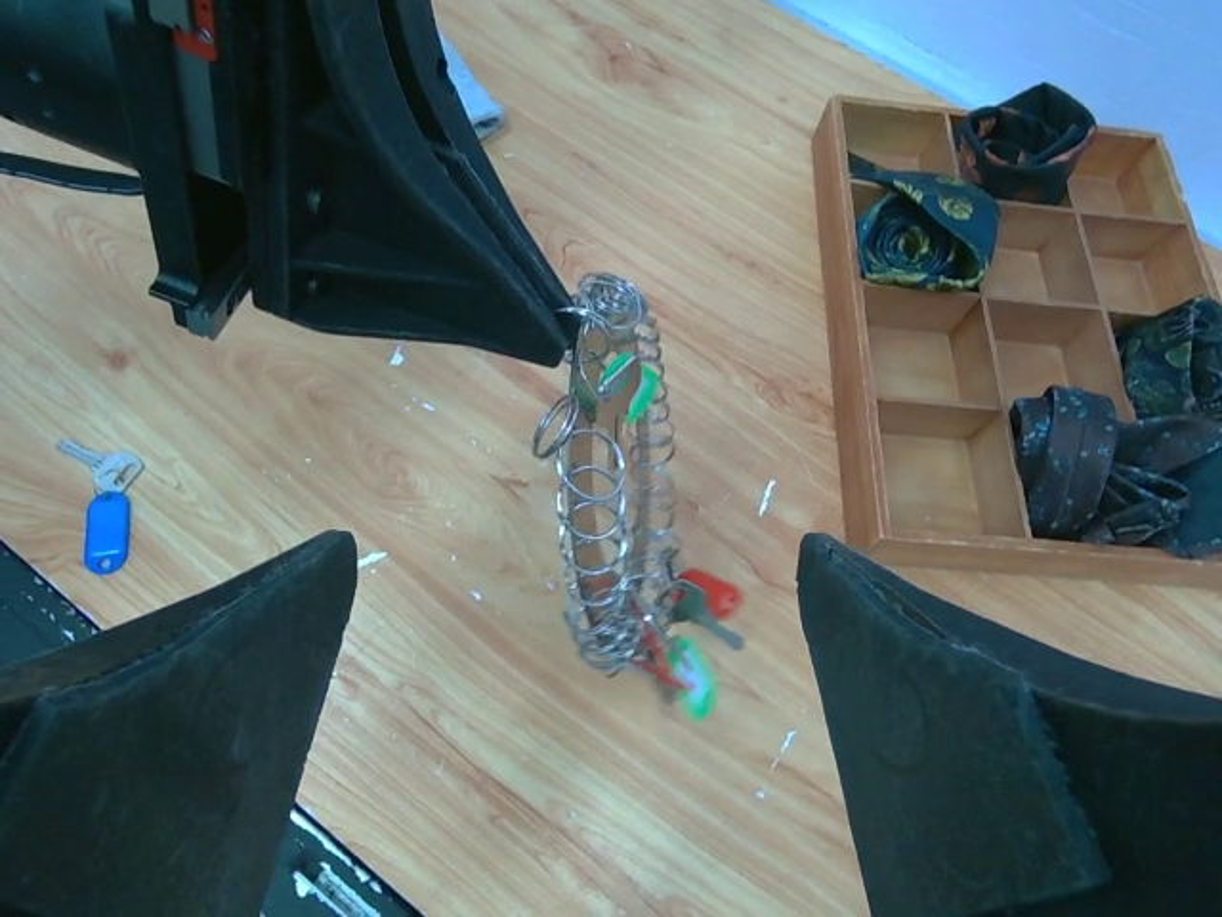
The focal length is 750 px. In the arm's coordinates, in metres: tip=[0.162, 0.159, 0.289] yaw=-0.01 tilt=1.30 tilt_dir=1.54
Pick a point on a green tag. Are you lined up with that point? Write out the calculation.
Green tag: pixel (694, 669)
Going straight down, the gripper lands at: (543, 705)
Gap right in the picture: about 0.084 m
Gap up in the picture: about 0.020 m
Picture right, in the arm's axes = (cos(yaw), sin(yaw)) = (cos(-0.01), sin(-0.01)) = (1.000, -0.010)
Picture up, in the arm's axes = (-sin(yaw), cos(yaw)) = (0.010, 1.000)
Move = gap right * picture right + gap up * picture up = 0.084 * (1.000, -0.010) + 0.020 * (0.010, 1.000) = (0.084, 0.019) m
New position = tip + move = (0.162, 0.159) + (0.084, 0.019) = (0.246, 0.178) m
Length of the move = sqrt(0.084^2 + 0.019^2) = 0.086 m
Lined up (within 0.02 m)? 0.086 >= 0.02, so no
